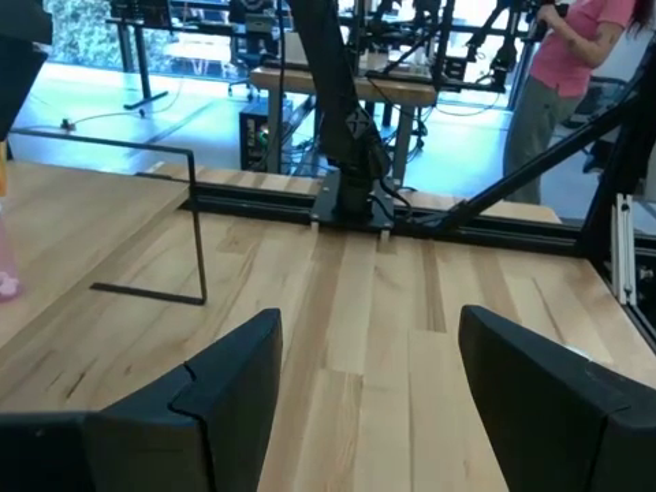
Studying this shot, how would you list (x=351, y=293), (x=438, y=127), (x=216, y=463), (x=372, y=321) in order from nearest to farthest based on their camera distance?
1. (x=216, y=463)
2. (x=372, y=321)
3. (x=351, y=293)
4. (x=438, y=127)

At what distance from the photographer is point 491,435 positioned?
0.294 feet

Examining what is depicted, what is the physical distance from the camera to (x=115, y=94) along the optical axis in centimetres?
409.5

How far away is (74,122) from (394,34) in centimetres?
256.8

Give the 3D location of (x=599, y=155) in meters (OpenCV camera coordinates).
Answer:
(1.313, -0.440, 2.127)

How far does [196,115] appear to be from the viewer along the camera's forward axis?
151.55 inches

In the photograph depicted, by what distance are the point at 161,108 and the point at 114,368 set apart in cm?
397.7

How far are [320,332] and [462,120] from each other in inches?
171.43

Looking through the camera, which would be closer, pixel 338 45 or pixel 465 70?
pixel 338 45

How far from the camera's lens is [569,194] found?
8.743ft

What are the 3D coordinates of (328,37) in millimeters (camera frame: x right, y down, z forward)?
(1, -243, 517)

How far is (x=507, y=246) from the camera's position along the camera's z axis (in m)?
0.672

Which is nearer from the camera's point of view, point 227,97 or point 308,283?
point 308,283

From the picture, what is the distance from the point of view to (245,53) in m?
3.991

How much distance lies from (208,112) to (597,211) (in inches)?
148.19

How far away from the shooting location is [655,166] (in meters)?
1.950

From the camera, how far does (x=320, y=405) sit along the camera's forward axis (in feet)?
1.300

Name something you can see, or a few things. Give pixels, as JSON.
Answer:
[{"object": "person", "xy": [571, 62]}]
